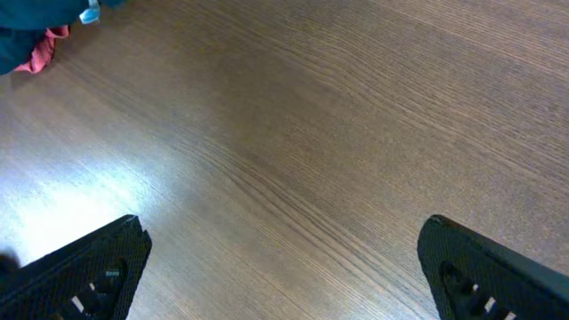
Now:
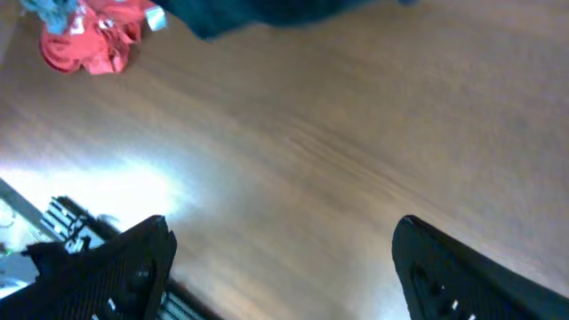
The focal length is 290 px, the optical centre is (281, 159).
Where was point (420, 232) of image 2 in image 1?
on the gripper
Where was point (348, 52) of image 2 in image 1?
[313, 76]
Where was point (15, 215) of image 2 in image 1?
out of view
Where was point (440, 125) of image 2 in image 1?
[423, 187]
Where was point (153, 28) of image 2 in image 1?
[83, 21]
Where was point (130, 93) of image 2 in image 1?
[50, 99]
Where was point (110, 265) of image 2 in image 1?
on the gripper
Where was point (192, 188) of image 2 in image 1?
hidden
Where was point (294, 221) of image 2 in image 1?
[230, 288]
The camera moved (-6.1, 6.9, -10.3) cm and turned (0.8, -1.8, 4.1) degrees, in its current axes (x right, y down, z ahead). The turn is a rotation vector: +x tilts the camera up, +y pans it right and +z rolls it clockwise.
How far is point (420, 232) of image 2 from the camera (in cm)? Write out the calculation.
In image 1: it moves with the camera, so can't triangulate
Depth ≈ 7.9 cm
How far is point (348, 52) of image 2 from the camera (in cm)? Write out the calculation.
In image 1: (313, 76)
Lens distortion: small
With the camera's turn undone = (313, 76) rotated by (-0.8, 1.8, -4.1) degrees = (316, 78)
Shift in x = 316 − 348 = -32 px
Pixels from centre = 316 − 281 = 35 px
Depth = (focal length × move right − pixels from centre × move ahead) ÷ shift = (290 × (-6.1) − 35 × (-10.3)) ÷ (-32) = (-1769 − (-360.5)) ÷ (-32) = -1408.5 ÷ (-32) = 44.0 cm
